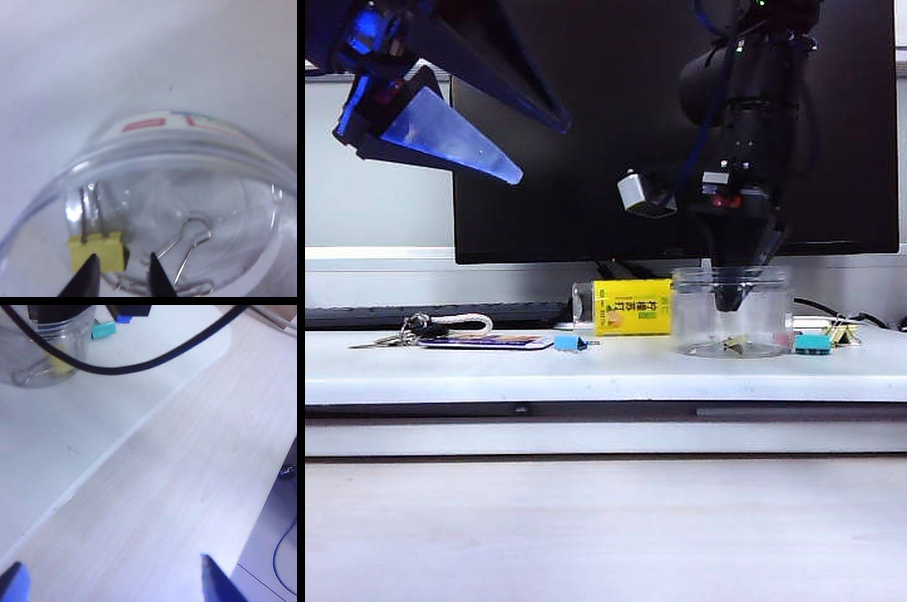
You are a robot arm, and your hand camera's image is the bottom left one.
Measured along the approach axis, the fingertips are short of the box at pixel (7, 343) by 0.181 metres.
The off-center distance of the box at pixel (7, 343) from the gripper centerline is 0.093 metres to the left.
